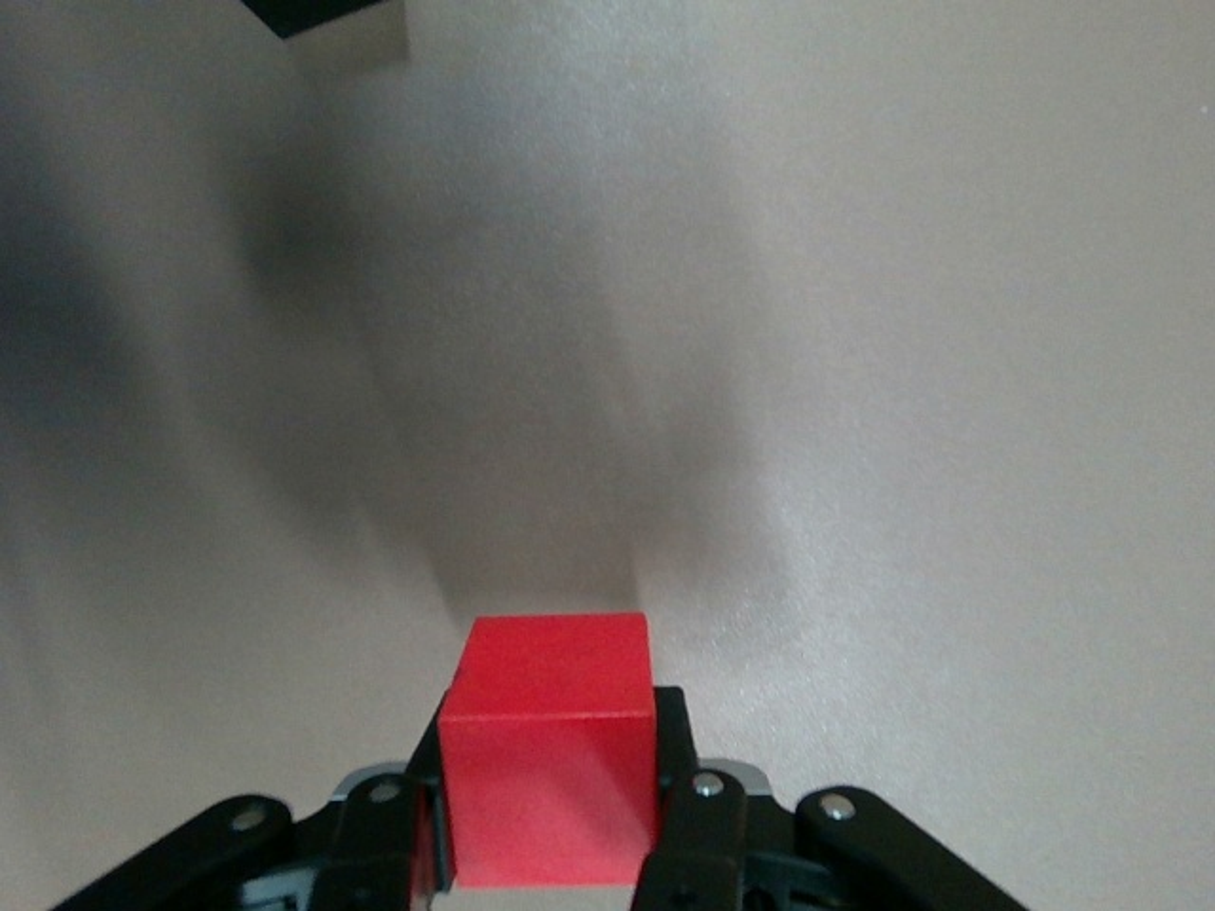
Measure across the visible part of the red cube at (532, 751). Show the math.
Physical size ≈ 3.5 cm
Opposite edges: (443, 754), (656, 747)
Apparent size = √((656 − 443)² + (754 − 747)²) = 213 px
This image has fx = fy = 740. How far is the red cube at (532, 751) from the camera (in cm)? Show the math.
Depth = focal length × physical size / apparent size = 740 × 3.5 / 213 = 12.2 cm
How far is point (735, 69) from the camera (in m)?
0.182
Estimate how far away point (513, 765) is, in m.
0.118
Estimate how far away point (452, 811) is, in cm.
12.0
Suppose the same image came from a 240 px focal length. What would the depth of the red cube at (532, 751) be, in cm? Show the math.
Depth = focal length × physical size / apparent size = 240 × 3.5 / 213 = 3.9 cm
